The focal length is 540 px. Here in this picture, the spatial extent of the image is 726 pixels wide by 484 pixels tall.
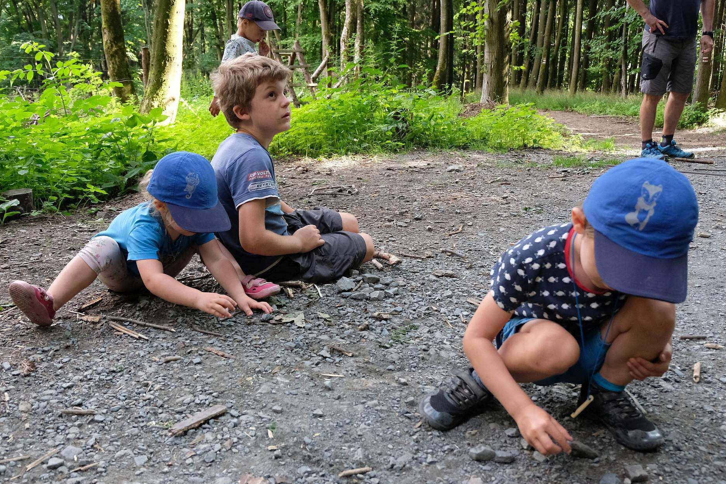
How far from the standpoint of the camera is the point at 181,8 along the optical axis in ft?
26.3

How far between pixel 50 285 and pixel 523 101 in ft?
53.4

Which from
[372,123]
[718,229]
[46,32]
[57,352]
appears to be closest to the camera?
[57,352]

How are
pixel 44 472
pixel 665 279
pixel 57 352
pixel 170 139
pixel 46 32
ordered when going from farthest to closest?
pixel 46 32, pixel 170 139, pixel 57 352, pixel 44 472, pixel 665 279

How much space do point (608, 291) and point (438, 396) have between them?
2.23 ft

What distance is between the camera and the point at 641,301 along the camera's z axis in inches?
64.0

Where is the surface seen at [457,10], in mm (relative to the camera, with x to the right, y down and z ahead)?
(4988, -12239, 28763)

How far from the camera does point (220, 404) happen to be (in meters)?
2.04

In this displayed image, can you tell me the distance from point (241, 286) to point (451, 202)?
261 centimetres

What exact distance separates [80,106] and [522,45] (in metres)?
24.3

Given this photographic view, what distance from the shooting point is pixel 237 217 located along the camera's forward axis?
9.59ft

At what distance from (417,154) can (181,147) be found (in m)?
2.89

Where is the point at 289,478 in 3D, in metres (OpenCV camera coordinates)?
(-0.23, 0.74, 1.69)

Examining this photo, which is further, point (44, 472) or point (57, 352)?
point (57, 352)

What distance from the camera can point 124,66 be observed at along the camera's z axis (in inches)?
423

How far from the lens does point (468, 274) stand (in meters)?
3.36

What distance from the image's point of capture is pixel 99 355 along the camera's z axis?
2354 millimetres

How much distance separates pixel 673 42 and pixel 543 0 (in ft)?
67.5

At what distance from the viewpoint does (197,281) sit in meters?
3.12

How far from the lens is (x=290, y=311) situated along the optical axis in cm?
281

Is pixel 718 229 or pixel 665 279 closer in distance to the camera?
pixel 665 279

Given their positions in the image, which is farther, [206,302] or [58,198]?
[58,198]

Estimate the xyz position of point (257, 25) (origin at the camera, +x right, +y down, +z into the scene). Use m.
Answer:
(-1.01, -2.07, 5.18)
